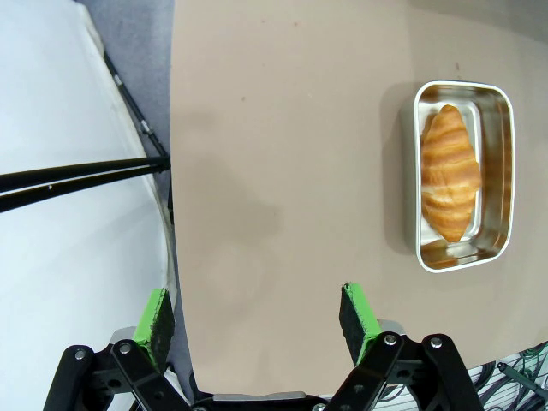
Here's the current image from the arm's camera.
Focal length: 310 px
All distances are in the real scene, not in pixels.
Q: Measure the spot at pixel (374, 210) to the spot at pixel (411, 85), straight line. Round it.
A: Approximately 14 cm.
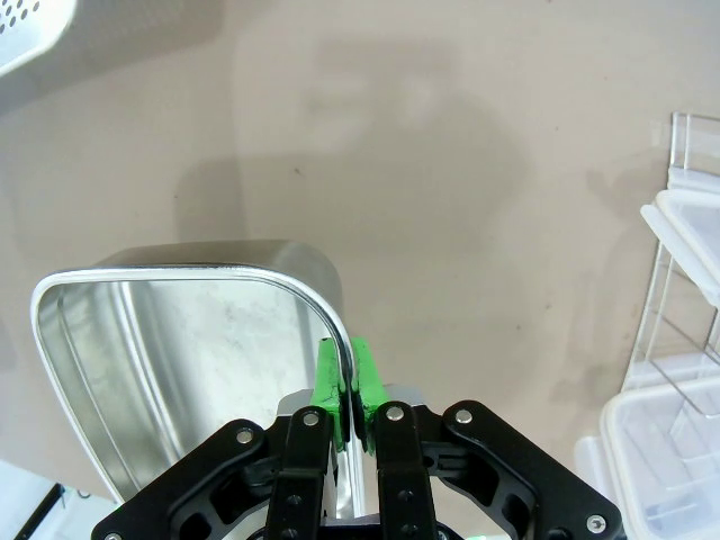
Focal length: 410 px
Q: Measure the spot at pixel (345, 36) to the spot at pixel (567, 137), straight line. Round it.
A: Approximately 15 cm.
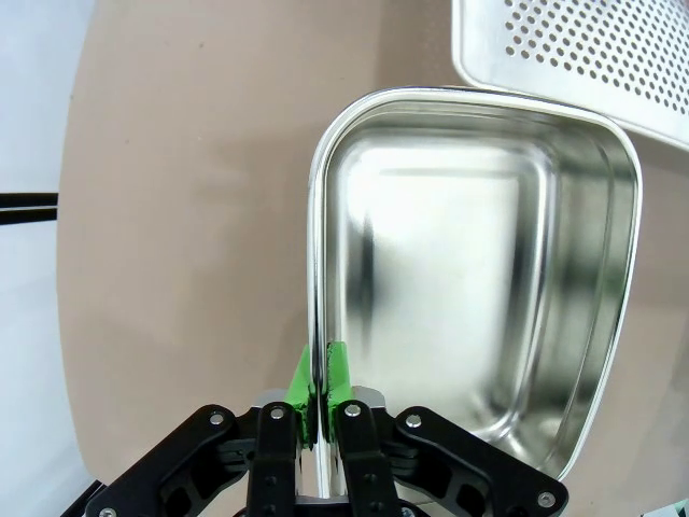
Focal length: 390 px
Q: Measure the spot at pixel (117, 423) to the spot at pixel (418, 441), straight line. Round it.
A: Approximately 34 cm.
